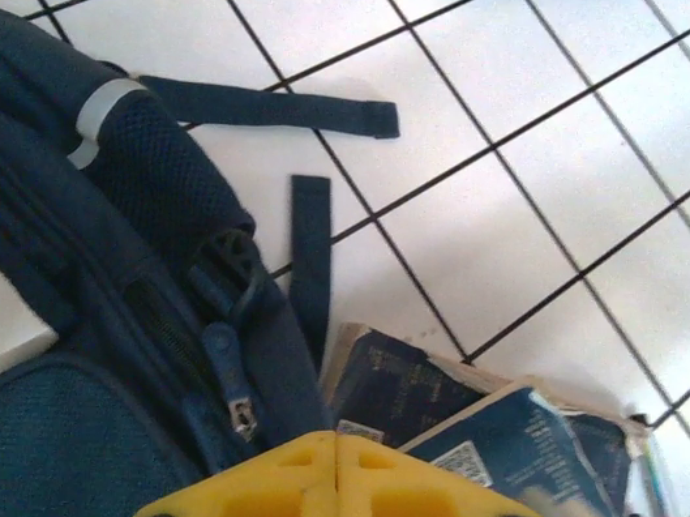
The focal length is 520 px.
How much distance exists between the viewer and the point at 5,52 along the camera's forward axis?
8.03 inches

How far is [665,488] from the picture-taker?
31.0cm

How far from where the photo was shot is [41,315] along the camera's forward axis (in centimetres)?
17.9

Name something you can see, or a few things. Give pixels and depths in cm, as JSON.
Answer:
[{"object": "navy book", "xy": [521, 432], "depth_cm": 26.6}]

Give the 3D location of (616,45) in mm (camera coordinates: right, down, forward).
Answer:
(203, -160, 397)

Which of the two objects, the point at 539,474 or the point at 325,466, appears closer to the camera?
the point at 325,466

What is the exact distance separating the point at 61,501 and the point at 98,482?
13 millimetres

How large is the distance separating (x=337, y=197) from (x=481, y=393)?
138 millimetres

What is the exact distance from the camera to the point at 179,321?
0.618ft

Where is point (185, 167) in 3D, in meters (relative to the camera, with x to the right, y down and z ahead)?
(-0.063, -0.036, 0.204)

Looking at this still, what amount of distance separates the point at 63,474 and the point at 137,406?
3.2 cm

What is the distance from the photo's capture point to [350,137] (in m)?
0.321

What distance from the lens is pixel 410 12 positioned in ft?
1.172

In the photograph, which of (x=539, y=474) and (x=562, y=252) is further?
(x=562, y=252)

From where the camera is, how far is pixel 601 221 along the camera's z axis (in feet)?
1.154

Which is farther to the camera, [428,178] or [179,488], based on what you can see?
[428,178]

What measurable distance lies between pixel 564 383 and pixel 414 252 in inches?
4.73

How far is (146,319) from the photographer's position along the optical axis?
18.7 centimetres
